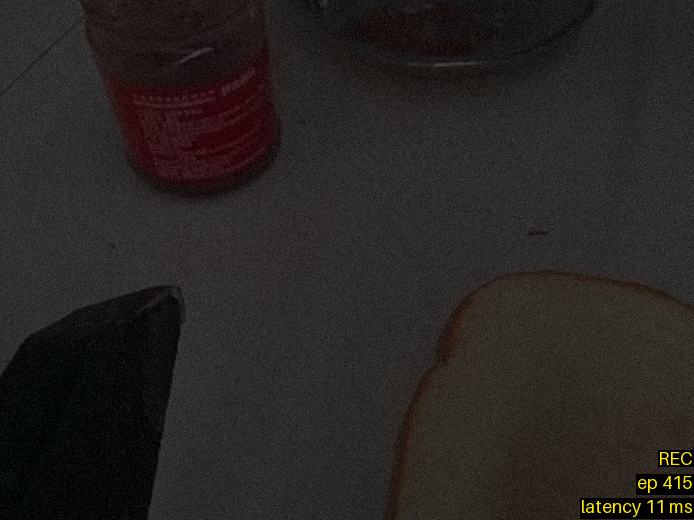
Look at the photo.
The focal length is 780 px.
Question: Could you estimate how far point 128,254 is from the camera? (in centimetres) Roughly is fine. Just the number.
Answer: 26

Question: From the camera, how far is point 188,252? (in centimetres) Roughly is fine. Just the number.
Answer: 26

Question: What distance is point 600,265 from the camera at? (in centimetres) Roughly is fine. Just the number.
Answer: 25

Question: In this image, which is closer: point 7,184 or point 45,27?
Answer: point 7,184

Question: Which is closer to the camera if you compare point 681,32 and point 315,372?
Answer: point 315,372

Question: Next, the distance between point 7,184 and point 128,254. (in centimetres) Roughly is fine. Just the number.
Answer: 6

